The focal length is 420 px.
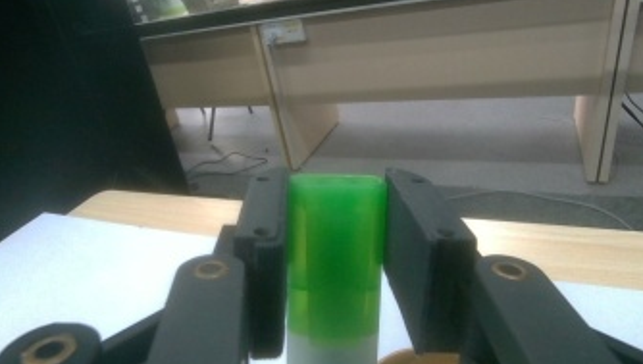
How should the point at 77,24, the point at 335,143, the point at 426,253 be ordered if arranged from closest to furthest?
the point at 426,253 → the point at 77,24 → the point at 335,143

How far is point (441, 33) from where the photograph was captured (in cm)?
138.3

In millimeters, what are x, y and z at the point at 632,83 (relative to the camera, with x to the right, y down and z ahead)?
(924, -294, 1286)

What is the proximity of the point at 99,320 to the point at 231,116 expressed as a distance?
7.695 feet

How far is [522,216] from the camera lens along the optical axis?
55.21 inches

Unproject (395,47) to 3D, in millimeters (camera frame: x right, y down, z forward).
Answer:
(255, -468, 1458)

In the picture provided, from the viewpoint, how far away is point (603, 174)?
146.4 cm

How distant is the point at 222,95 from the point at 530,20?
1197 millimetres

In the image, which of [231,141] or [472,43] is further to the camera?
[231,141]

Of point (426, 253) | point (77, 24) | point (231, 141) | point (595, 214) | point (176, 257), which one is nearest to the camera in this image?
point (426, 253)

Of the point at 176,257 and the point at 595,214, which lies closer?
the point at 176,257

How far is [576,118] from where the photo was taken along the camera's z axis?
181.8cm

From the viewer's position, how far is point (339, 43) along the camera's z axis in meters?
1.517

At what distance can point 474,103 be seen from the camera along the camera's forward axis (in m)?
2.199

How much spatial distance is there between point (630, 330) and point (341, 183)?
0.298 metres

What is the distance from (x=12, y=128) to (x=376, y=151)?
4.550 ft

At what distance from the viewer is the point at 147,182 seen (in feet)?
4.803

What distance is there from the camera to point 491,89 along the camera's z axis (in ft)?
4.695

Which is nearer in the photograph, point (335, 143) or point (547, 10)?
point (547, 10)

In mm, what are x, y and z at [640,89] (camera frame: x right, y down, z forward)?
(947, -276, 1289)

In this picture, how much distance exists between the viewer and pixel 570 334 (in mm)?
58
